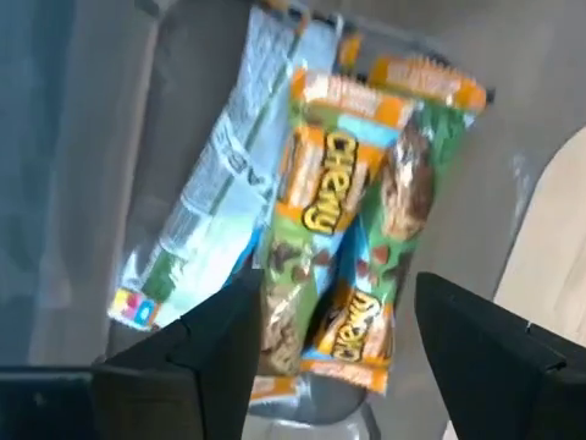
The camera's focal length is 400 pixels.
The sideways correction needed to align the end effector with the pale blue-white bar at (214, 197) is 48 millimeters left.
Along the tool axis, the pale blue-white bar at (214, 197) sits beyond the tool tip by 48 millimeters.
